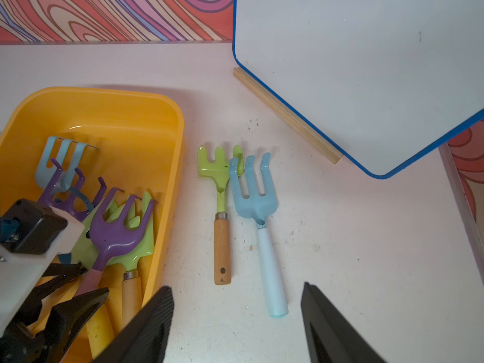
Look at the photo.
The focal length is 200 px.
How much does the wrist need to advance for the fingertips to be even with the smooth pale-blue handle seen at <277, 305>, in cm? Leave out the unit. 9.9
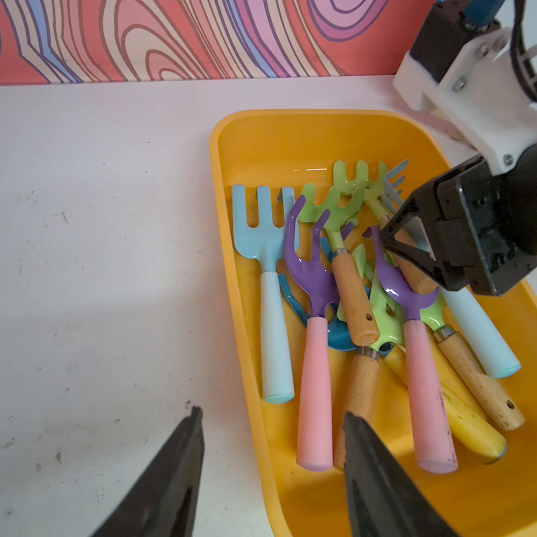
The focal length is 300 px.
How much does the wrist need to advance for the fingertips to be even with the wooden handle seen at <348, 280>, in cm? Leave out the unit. 17.2
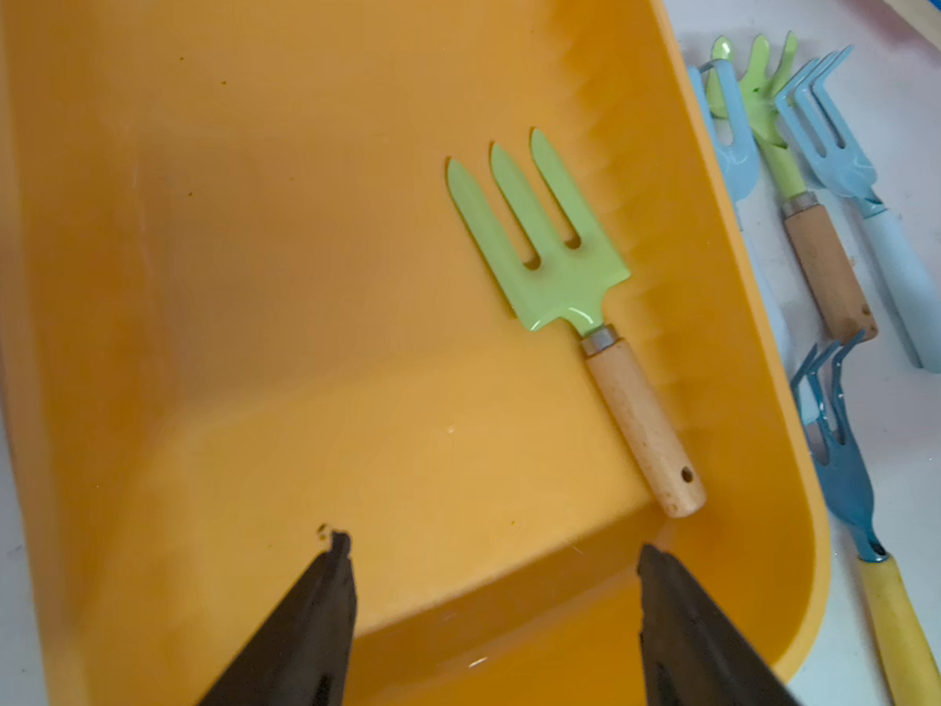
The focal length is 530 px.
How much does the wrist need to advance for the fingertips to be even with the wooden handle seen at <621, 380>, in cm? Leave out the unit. 13.9
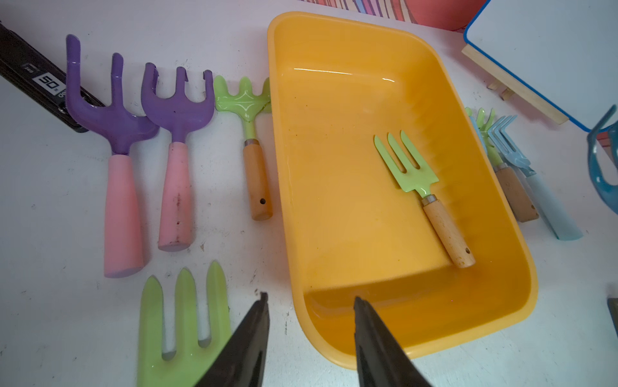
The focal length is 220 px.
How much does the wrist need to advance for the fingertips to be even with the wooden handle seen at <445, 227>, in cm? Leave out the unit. 15.7
